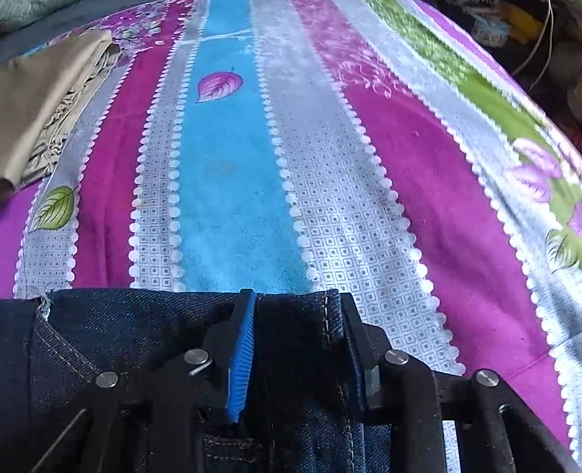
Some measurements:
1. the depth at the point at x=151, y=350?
10.8 cm
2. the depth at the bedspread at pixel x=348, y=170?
15.5 cm
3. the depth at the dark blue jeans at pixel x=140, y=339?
11.0 cm
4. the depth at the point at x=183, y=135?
17.4 cm
